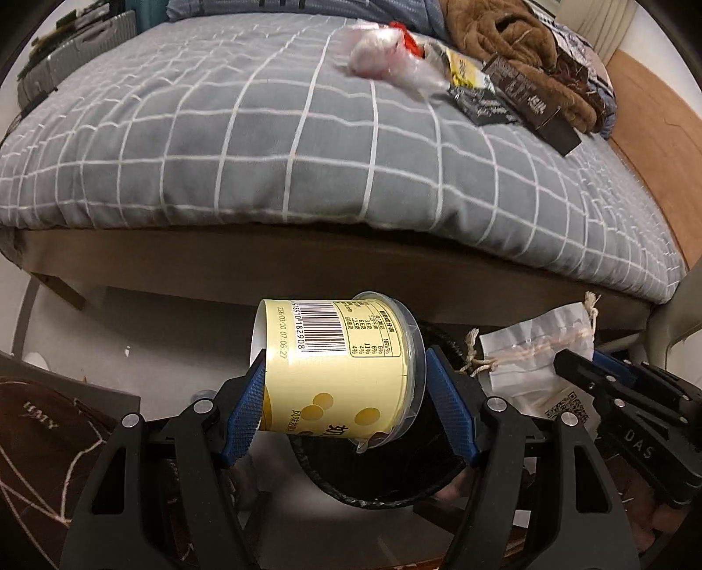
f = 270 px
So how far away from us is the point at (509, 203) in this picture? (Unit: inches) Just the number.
6.8

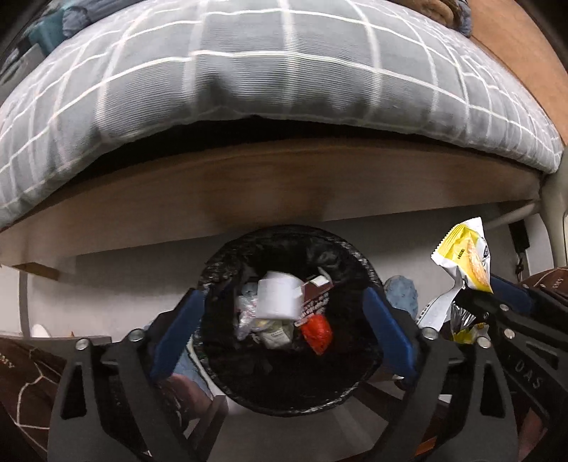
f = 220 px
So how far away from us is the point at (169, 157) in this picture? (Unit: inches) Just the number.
5.9

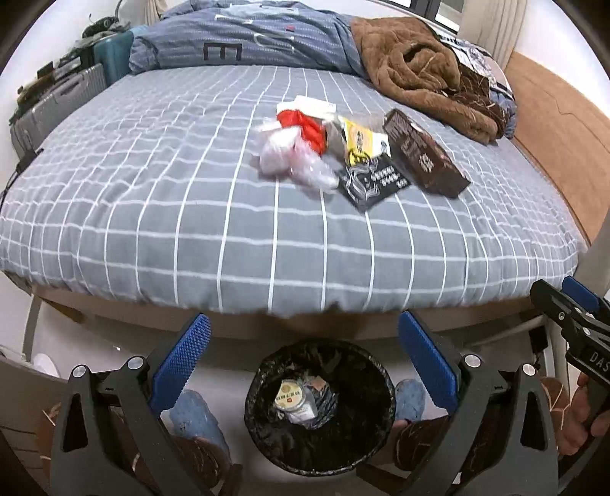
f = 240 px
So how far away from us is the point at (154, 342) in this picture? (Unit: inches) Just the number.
22.9

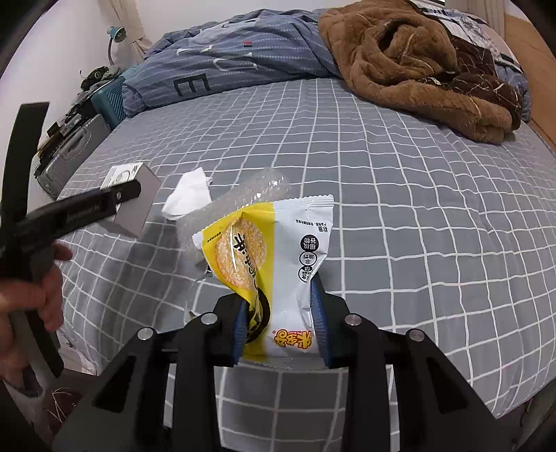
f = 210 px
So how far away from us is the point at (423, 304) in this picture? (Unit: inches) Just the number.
6.6

